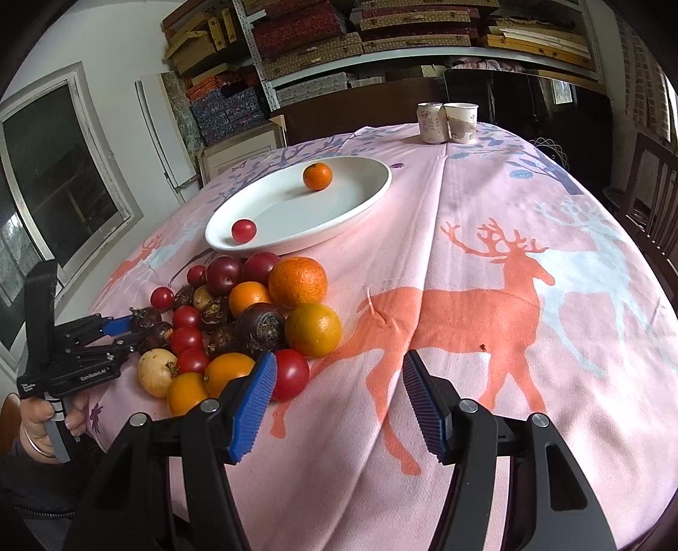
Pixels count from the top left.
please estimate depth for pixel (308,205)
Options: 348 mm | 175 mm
348 mm
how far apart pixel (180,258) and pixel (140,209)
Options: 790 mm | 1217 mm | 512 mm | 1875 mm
1217 mm
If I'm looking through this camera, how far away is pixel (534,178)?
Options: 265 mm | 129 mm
265 mm
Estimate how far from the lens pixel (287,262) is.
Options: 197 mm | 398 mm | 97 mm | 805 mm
197 mm
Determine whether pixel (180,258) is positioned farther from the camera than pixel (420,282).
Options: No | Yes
Yes
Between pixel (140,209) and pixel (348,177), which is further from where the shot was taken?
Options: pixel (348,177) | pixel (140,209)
pixel (140,209)
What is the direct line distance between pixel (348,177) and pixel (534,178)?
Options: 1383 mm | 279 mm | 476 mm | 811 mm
279 mm
